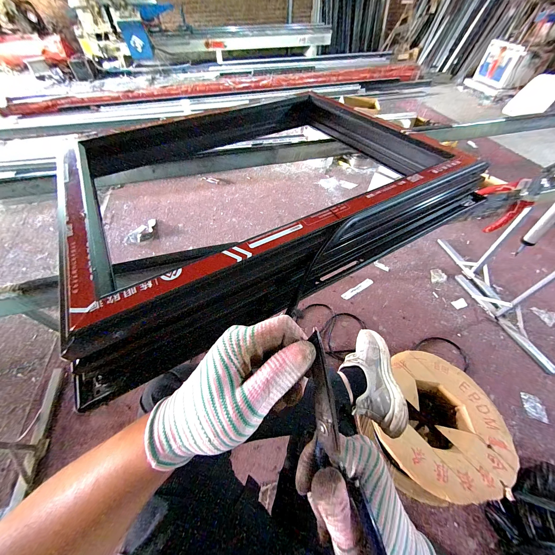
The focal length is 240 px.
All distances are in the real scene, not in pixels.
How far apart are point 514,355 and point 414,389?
2.210 feet

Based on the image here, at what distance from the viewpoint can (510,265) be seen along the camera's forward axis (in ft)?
5.145

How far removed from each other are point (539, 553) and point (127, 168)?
5.185 feet

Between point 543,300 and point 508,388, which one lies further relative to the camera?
point 543,300

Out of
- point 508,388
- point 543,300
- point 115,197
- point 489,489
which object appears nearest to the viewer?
point 489,489

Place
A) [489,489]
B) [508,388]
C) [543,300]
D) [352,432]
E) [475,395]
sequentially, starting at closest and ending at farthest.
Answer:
[352,432]
[489,489]
[475,395]
[508,388]
[543,300]

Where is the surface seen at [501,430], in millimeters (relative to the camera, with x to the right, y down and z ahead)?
(788, 539, 834)

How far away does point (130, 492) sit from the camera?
0.193m

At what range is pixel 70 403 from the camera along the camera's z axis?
1.040m

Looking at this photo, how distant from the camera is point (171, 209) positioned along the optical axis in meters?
1.985

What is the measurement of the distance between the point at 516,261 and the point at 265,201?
73.65 inches

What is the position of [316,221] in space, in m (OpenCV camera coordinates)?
(0.049, -0.070, 0.296)

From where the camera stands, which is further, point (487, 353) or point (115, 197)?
point (115, 197)

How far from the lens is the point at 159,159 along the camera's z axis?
1.962 feet

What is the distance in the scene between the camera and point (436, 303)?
137.5 cm

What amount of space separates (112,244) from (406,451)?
2.088 metres

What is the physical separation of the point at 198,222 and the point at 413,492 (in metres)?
1.941

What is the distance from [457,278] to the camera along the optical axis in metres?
1.488

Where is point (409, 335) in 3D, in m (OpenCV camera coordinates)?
(0.694, 0.307, 1.250)

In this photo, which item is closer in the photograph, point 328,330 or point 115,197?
point 328,330

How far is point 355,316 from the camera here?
1.294 metres

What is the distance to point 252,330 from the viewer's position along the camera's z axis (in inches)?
7.08

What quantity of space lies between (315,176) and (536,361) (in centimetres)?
203.4
